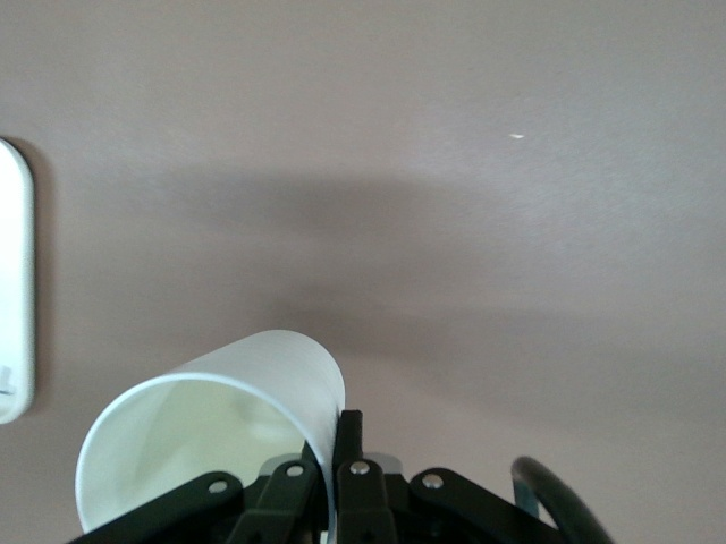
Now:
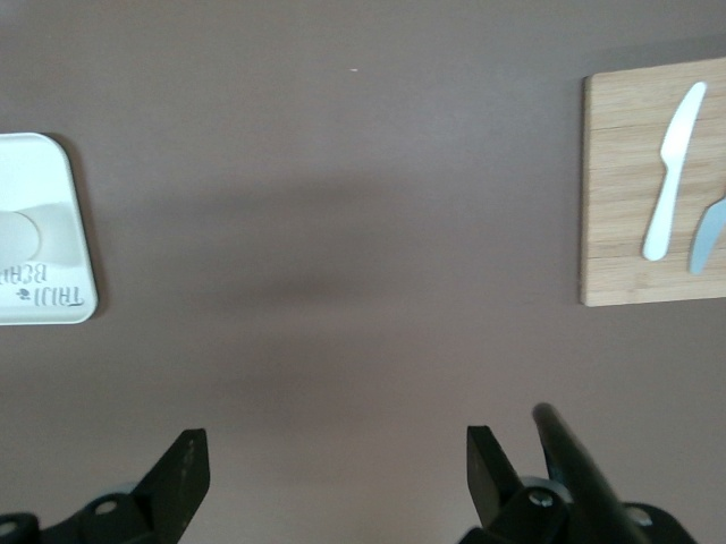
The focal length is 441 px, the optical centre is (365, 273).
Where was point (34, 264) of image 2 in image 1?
out of view
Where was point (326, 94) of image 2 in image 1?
[457, 166]
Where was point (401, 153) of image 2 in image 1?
[564, 290]
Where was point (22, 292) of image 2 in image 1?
out of view
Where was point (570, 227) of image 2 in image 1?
out of view
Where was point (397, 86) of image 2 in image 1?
[587, 178]
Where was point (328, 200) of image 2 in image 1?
[419, 336]
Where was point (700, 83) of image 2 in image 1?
out of view
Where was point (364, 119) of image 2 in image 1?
[514, 220]
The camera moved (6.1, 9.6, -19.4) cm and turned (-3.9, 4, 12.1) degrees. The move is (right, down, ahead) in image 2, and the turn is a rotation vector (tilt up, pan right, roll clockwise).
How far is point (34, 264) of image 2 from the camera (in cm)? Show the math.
Match in image 1: out of view, so can't triangulate
Estimated depth ≈ 51.8 cm
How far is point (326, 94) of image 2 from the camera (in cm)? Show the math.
Match in image 1: (457, 166)
Lens distortion: small
With the camera's turn undone = (457, 166) rotated by (3.9, -4, -12.1) degrees = (399, 121)
Parallax in x = 399 − 326 = 73 px
Pixels from centre = 399 − 365 = 34 px
Depth = (focal length × move right − pixels from centre × move ahead) ÷ parallax = (441 × 6.1 − 34 × (-19.4)) ÷ 73 = (2690.1 − (-659.6)) ÷ 73 = 3349.7 ÷ 73 = 45.9 cm
